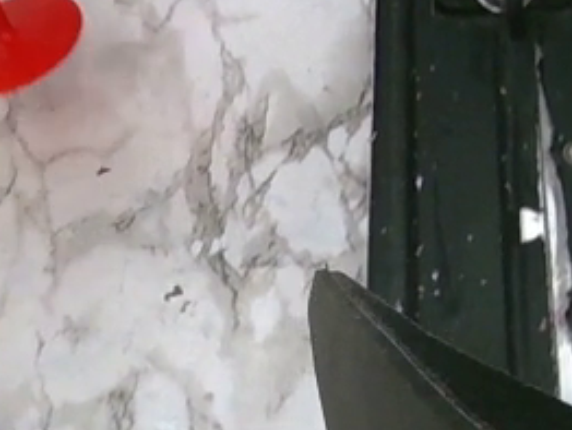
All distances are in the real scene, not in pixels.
What's the spatial distance between the spot at (298, 243) and the spot at (46, 409)? Use a full sentence.
The Euclidean distance from the spot at (298, 243) to the spot at (46, 409) measures 5.8 in.

Range to the spot at (36, 75)? Use a full sentence.
Looking through the camera, the spot at (36, 75) is about 15.0 in away.

Along the viewing direction, how far away is the spot at (46, 409)? Use a full sentence.
The estimated depth of the spot at (46, 409) from the camera is 16.0 in.

Kindly provide the distance between the spot at (36, 75) and the spot at (234, 345). Use a full sentence.
The spot at (234, 345) lies at a distance from the spot at (36, 75) of about 6.3 in.

